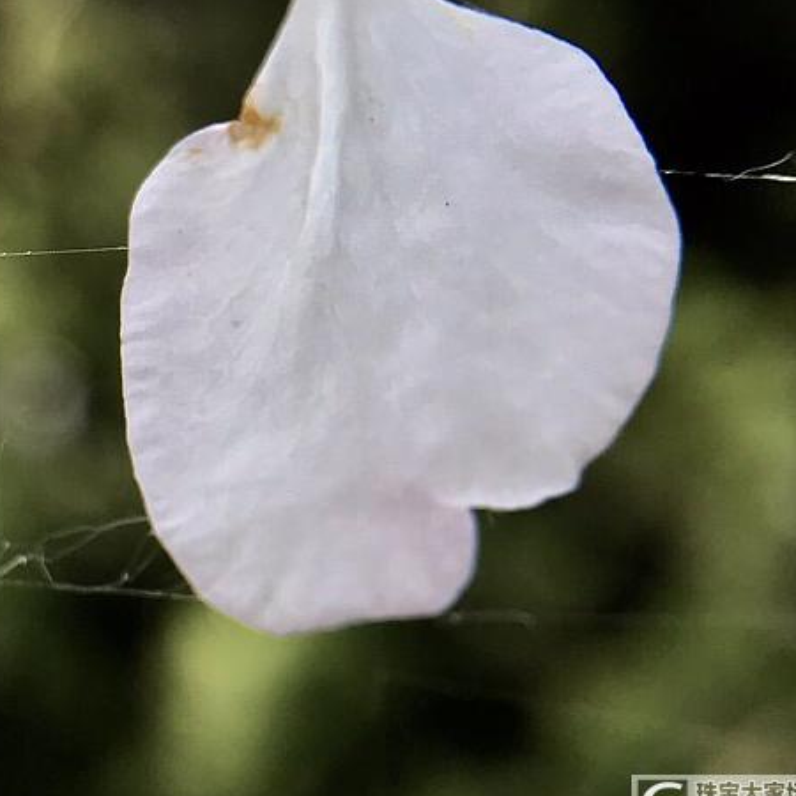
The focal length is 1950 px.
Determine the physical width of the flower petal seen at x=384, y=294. around 1.2 cm
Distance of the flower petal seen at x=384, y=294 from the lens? around 4.5 cm
